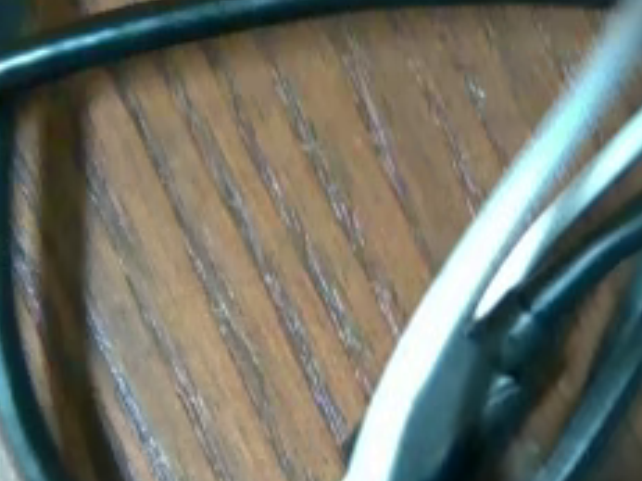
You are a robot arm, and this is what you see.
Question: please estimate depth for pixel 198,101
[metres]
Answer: 0.105m

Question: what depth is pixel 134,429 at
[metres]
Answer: 0.101m

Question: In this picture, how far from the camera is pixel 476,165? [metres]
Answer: 0.107m

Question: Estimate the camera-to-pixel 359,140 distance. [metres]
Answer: 0.106m

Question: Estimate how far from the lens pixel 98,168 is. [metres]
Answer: 0.104m

